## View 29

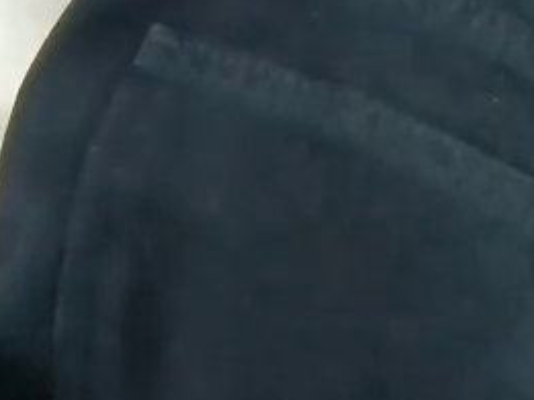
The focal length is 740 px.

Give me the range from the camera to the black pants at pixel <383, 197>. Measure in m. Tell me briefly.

About 0.151 meters.

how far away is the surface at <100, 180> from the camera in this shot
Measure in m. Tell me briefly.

Somewhere near 0.153 meters.

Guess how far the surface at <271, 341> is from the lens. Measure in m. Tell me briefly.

I'd estimate 0.151 meters.

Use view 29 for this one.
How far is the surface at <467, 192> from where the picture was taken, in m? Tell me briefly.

The depth is 0.152 meters.

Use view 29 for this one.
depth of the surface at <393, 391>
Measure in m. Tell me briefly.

It's about 0.151 meters away.

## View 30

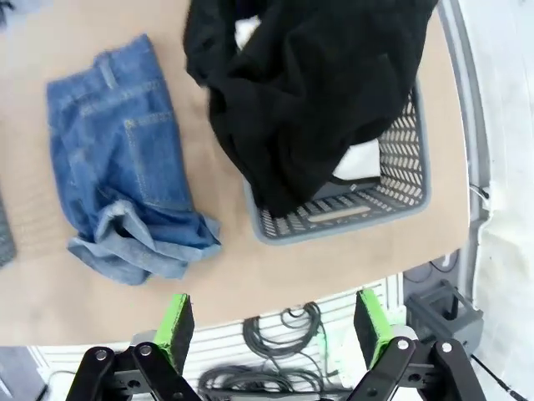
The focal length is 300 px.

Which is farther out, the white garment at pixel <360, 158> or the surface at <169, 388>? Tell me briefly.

The more distant is the white garment at pixel <360, 158>.

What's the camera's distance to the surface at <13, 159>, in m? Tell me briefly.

Approximately 0.378 meters.

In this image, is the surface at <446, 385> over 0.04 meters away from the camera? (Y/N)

Y

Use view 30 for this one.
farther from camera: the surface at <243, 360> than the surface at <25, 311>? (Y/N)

Y

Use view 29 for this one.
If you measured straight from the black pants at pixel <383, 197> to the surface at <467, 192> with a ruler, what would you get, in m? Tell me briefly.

roughly 0.018 meters

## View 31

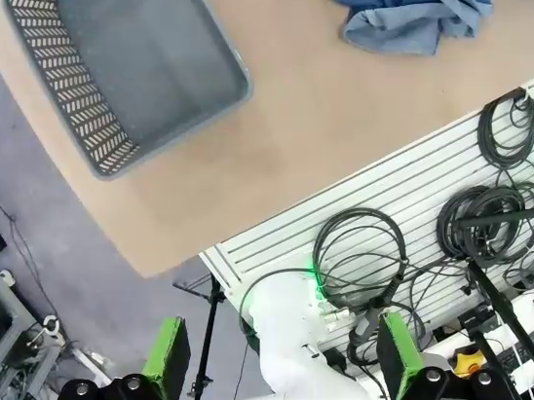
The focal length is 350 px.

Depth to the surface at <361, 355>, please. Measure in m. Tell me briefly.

0.873 meters from the camera.

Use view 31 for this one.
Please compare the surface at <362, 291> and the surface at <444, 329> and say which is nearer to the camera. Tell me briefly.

Going with the surface at <362, 291>.

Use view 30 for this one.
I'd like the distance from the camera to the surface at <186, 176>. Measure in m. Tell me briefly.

I'd estimate 0.419 meters.

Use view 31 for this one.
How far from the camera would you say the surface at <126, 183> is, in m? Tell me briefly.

Maybe 0.536 meters.

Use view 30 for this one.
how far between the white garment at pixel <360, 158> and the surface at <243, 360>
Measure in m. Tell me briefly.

0.554 meters or so.

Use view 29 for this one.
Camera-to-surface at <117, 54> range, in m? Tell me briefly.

Roughly 0.156 meters from the viewpoint.

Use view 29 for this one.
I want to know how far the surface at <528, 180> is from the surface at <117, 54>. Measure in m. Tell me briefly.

Estimated: 0.093 meters.

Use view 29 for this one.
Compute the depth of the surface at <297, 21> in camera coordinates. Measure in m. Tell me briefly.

Its depth is about 0.153 meters.

